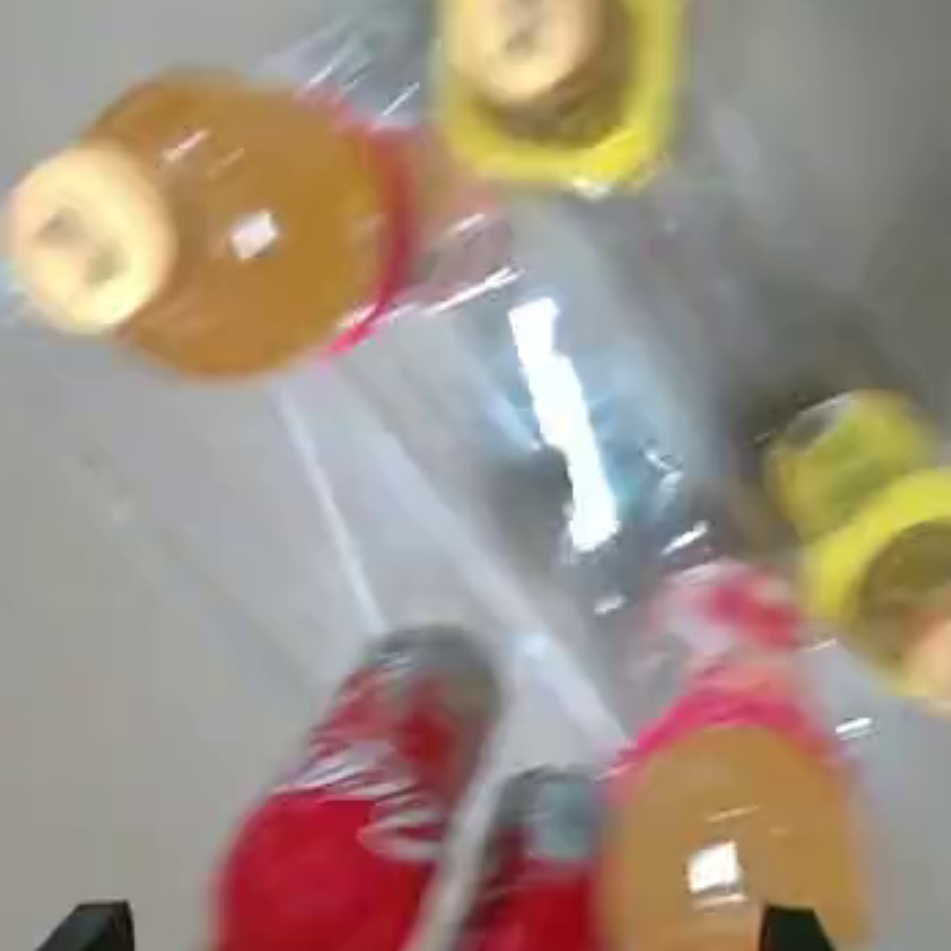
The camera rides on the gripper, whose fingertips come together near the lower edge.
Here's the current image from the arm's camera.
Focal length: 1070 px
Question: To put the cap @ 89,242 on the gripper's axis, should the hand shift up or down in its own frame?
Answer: up

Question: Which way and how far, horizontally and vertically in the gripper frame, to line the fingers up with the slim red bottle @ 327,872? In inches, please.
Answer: left: 1.3 inches, then down: 0.9 inches

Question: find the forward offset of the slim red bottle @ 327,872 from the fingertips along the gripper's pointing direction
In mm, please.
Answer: about 76 millimeters

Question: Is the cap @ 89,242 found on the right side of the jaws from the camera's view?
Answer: nope

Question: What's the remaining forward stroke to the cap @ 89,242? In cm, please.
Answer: about 3.6 centimeters

